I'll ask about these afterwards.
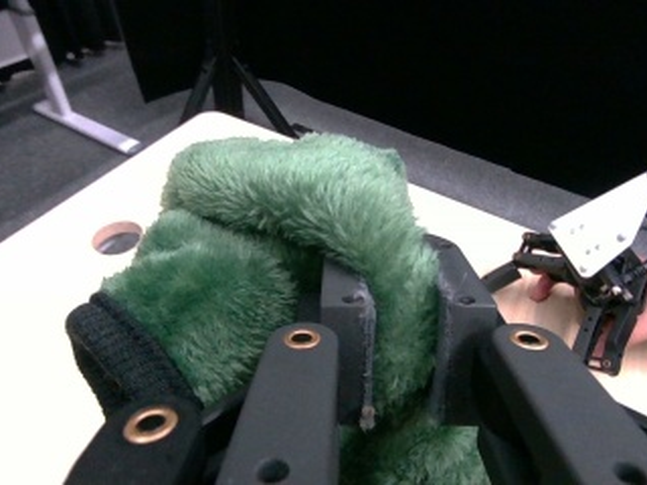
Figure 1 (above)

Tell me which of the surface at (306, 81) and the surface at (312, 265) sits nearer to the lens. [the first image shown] surface at (312, 265)
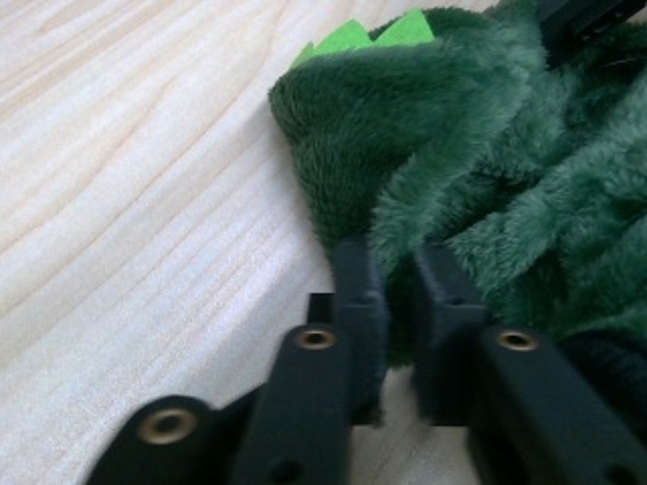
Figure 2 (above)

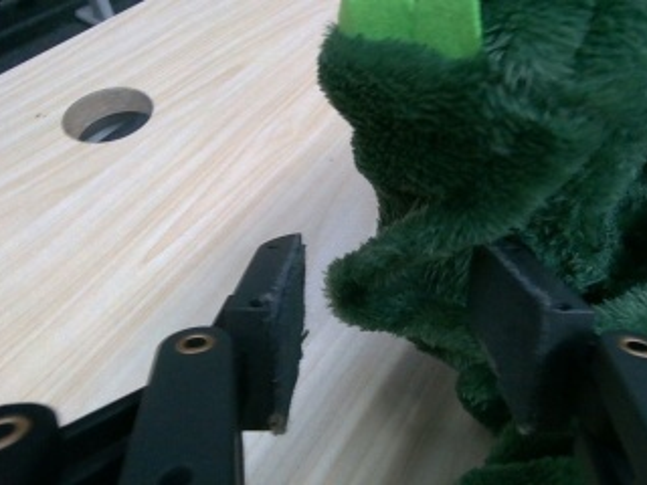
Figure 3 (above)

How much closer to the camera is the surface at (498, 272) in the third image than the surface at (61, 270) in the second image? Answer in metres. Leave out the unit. 0.03
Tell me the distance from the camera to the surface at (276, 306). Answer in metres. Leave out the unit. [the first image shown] 0.09
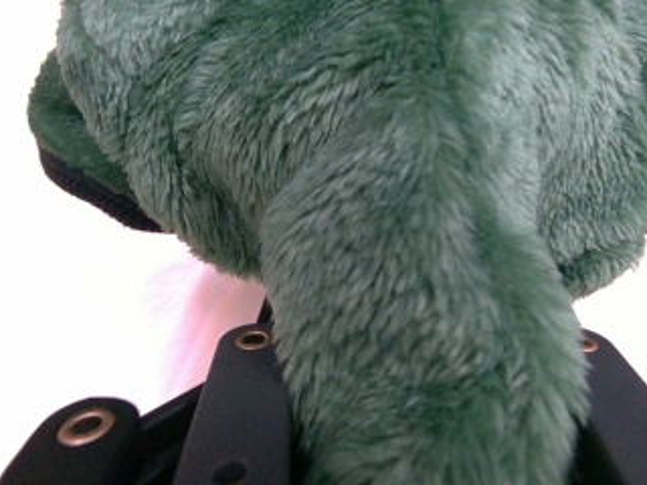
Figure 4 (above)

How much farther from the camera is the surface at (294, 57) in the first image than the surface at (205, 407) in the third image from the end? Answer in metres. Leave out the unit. 1.62
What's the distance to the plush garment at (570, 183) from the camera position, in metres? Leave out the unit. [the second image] 0.09
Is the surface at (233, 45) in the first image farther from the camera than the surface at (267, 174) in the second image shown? Yes
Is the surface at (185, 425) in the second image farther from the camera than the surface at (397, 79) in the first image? No
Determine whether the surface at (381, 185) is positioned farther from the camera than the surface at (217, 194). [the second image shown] No
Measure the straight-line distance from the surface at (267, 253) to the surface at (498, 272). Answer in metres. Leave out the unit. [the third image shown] 0.05
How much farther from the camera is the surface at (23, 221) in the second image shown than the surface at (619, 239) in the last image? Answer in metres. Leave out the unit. 0.04
